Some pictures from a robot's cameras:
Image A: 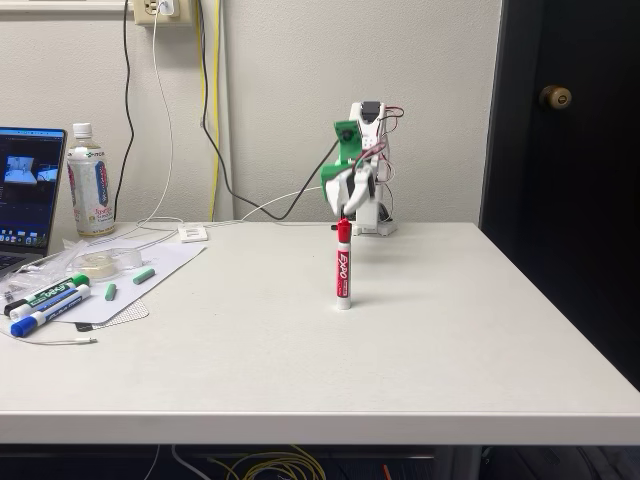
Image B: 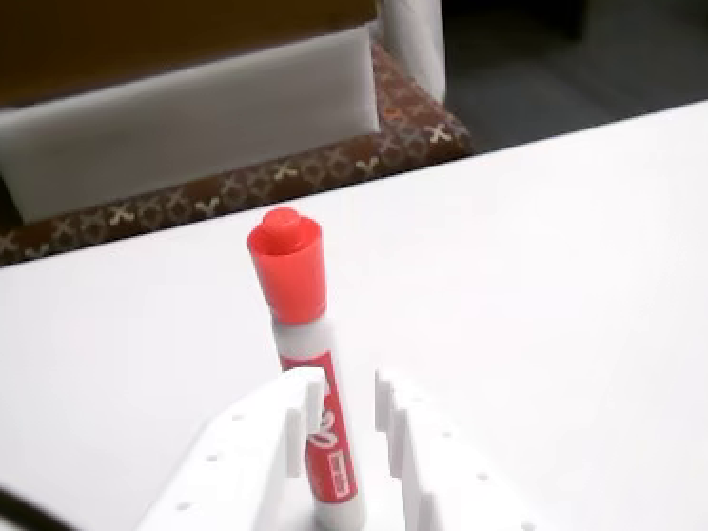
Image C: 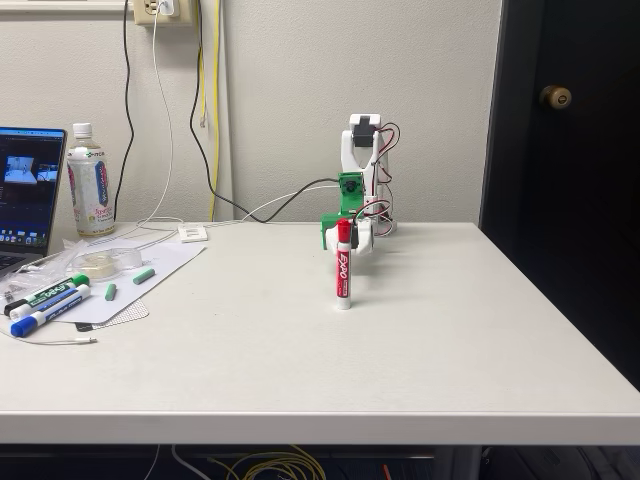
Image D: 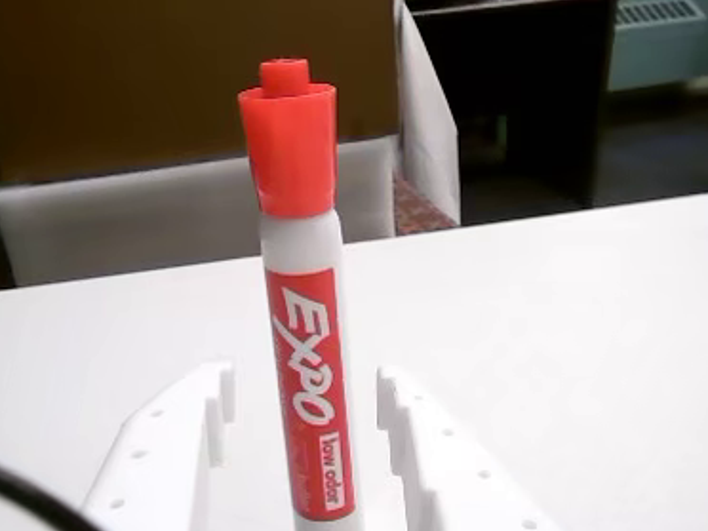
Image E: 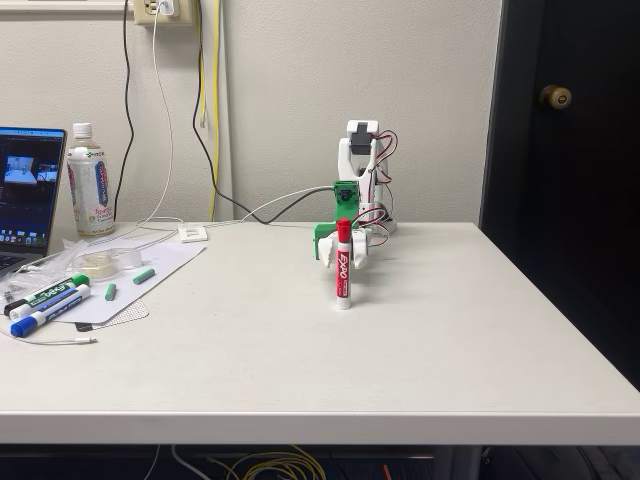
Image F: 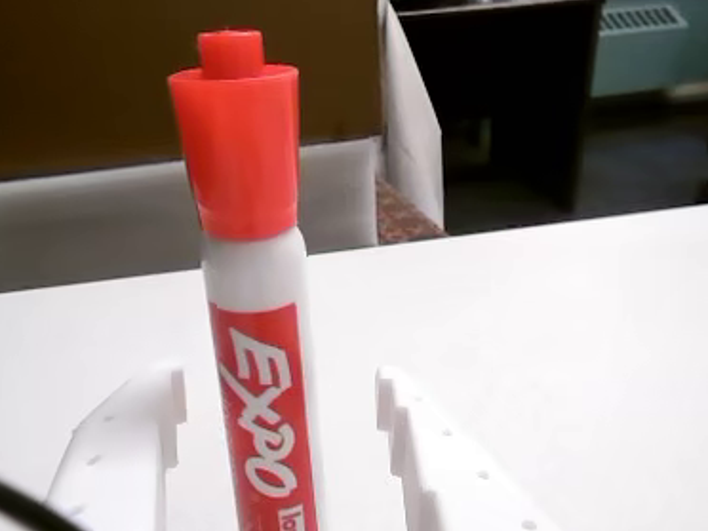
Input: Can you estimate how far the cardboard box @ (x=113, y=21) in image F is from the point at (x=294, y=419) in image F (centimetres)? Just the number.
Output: 54
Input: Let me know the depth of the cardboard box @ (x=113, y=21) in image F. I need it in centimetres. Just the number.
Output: 55
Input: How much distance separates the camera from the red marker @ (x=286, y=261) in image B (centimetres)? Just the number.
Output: 14
